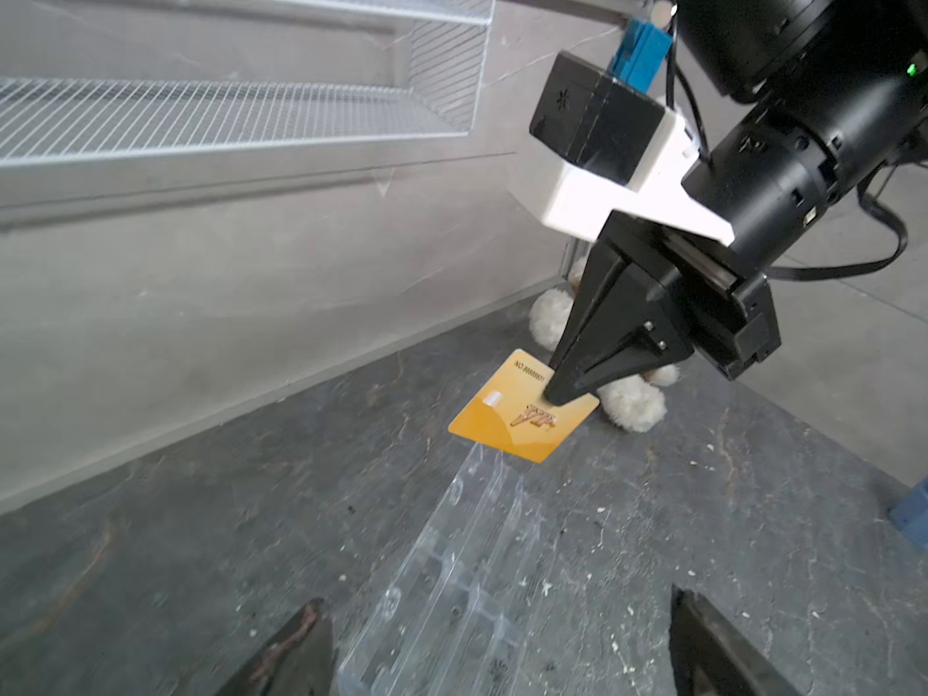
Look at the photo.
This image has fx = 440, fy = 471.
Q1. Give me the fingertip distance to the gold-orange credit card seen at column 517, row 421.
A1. 15.1 cm

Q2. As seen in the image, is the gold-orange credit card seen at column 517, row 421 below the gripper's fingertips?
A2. no

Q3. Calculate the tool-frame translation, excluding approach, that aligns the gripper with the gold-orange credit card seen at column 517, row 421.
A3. right 0.7 cm / down 4.1 cm

